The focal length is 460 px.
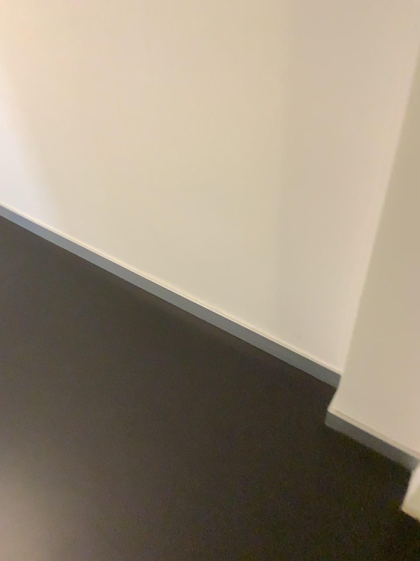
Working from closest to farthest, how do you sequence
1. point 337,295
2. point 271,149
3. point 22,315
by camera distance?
1. point 271,149
2. point 337,295
3. point 22,315

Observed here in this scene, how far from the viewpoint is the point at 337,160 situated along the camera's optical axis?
938 mm

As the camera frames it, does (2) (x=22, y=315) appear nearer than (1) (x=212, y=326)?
No

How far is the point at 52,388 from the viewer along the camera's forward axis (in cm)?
153

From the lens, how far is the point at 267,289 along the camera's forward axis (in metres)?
1.35

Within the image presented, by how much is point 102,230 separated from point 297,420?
95 centimetres

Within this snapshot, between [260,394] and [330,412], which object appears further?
[260,394]

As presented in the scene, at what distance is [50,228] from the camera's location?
1965 mm

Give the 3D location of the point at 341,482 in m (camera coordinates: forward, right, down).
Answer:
(1.26, 0.36, 0.55)

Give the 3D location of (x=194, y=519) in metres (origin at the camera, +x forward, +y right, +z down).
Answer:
(1.22, -0.04, 0.63)

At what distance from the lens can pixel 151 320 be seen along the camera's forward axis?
5.56 feet

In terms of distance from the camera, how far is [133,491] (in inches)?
50.6

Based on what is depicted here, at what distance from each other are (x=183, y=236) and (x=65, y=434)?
702mm

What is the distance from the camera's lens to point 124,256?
1735 millimetres

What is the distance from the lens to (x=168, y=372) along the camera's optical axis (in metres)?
1.54

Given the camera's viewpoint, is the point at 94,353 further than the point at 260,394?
Yes

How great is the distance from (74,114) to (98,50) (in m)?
0.27

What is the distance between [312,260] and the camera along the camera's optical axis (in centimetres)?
117

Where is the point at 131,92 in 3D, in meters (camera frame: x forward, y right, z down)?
(1.17, -0.20, -0.47)

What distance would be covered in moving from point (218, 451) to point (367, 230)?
2.51ft

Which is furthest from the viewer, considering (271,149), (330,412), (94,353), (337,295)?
(94,353)

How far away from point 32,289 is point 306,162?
1294 millimetres

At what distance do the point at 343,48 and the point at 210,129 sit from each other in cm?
38
